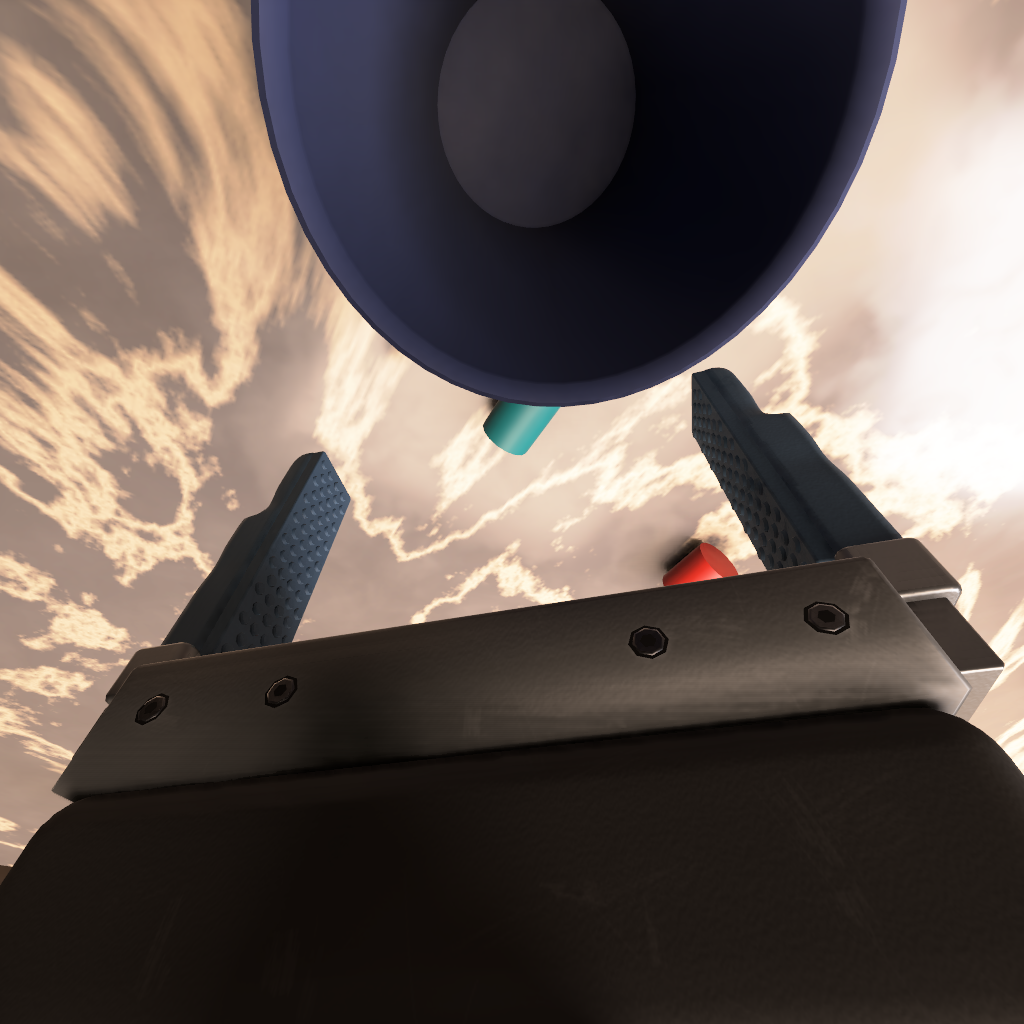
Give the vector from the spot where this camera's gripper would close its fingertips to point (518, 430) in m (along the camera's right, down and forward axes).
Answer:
(0.005, -0.010, 0.044)

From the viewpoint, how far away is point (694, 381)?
137 mm

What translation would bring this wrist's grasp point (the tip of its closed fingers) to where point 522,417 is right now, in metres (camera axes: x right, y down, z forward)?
(0.006, -0.015, 0.040)

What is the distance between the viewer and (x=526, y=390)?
9.1cm

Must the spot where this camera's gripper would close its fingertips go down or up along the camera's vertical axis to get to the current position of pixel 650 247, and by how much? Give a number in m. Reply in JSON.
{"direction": "up", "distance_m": 0.040}

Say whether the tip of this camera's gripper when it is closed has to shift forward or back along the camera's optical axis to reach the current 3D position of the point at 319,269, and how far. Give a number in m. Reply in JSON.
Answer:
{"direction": "forward", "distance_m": 0.026}

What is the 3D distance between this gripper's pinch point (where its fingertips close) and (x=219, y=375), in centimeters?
13.3

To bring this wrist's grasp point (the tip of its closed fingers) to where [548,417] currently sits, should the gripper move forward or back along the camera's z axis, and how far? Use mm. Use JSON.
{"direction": "forward", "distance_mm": 43}

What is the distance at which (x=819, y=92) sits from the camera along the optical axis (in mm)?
72

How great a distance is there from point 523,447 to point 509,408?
0.059 feet

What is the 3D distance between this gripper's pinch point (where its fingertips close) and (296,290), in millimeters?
103

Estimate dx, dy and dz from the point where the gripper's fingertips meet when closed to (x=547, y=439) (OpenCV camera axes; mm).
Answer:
(18, -11, 72)

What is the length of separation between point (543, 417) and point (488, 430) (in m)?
0.024

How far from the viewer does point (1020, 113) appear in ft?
0.501

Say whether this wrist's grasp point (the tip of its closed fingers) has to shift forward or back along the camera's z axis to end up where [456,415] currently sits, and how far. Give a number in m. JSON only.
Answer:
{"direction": "forward", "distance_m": 0.064}

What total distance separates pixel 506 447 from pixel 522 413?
0.053ft

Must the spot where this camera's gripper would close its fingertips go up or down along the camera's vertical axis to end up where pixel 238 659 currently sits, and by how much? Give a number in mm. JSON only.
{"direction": "down", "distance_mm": 44}

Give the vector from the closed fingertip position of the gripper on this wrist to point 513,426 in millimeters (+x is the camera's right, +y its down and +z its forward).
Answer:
(3, -12, 43)

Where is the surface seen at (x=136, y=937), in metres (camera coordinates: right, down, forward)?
(-0.037, 0.042, 0.049)

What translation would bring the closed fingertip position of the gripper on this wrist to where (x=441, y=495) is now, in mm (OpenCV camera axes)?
(-33, 14, 91)
